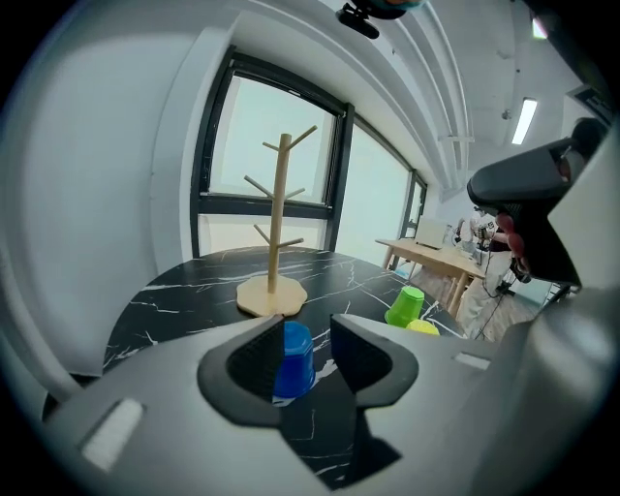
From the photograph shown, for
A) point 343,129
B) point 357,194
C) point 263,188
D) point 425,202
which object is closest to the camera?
point 263,188

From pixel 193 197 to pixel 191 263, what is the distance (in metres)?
0.343

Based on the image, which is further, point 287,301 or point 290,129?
point 290,129

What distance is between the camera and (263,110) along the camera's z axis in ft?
2.183

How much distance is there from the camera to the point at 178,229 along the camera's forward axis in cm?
35.5

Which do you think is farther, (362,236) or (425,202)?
(425,202)

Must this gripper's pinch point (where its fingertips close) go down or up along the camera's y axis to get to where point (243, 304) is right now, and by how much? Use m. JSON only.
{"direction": "down", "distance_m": 0.066}

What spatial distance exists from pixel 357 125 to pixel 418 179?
1842mm

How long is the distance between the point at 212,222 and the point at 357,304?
2.545 feet

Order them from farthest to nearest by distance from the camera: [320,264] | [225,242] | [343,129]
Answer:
[343,129] > [225,242] > [320,264]

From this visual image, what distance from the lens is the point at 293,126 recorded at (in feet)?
2.614

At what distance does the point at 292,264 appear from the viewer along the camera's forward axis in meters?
0.500

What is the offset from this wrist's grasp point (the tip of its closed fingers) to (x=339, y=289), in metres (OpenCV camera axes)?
(0.074, 0.069, 0.269)

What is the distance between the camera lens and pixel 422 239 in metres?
1.183

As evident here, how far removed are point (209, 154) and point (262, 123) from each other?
1.224 feet

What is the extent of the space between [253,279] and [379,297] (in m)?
0.331

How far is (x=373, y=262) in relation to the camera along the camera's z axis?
1.882 m

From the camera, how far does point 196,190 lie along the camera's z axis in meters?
0.538

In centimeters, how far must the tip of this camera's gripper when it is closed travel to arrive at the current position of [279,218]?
20.4

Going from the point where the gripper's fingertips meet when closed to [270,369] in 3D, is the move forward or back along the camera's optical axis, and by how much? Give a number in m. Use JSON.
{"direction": "back", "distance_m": 0.024}

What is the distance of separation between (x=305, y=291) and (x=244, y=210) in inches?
23.20

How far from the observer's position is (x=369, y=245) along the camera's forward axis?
169.3 centimetres

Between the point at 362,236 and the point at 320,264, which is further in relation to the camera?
the point at 362,236

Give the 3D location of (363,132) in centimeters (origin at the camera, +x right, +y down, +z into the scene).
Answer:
(51.4, -105.1, 113.4)

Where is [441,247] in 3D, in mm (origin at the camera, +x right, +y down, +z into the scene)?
(1179, 35, 1045)

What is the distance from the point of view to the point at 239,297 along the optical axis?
27.6 centimetres

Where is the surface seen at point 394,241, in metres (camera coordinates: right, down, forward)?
(0.741, -0.017, 1.162)
